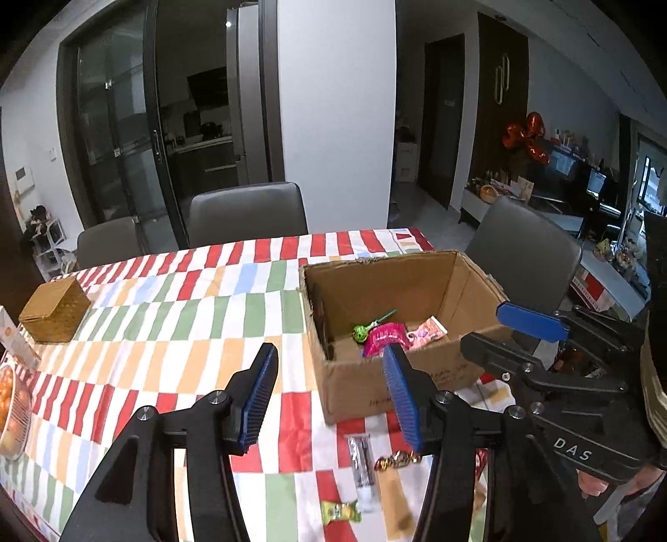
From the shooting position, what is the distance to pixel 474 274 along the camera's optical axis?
31.1 centimetres

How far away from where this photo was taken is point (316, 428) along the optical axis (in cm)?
29.1

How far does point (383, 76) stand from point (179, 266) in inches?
49.46

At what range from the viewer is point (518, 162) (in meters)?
1.852

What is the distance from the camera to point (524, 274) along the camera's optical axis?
23.67 inches

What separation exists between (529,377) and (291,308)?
16.23 inches

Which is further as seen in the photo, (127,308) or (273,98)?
(273,98)

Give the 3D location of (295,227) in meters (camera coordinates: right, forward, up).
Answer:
(-0.105, 0.754, 0.167)

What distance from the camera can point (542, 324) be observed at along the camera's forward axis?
0.127m

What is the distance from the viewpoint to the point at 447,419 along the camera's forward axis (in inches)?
2.61

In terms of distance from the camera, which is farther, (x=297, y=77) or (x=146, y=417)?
(x=297, y=77)

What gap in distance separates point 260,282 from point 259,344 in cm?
16.3

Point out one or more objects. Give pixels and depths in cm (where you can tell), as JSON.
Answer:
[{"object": "green lollipop", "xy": [361, 331], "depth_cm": 37.4}, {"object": "open cardboard box", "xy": [361, 385], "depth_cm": 22.9}, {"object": "red-pink sachet", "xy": [425, 333], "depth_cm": 37.2}, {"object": "silver wrapper", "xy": [361, 455], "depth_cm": 25.0}, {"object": "pink packet", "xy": [385, 333], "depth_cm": 35.9}, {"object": "wicker box", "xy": [54, 310]}]

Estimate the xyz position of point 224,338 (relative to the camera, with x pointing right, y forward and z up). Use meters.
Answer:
(-0.180, 0.406, -0.094)

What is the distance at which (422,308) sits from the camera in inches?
15.65

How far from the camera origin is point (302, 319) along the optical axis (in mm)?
442

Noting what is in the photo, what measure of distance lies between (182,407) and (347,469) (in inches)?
9.72
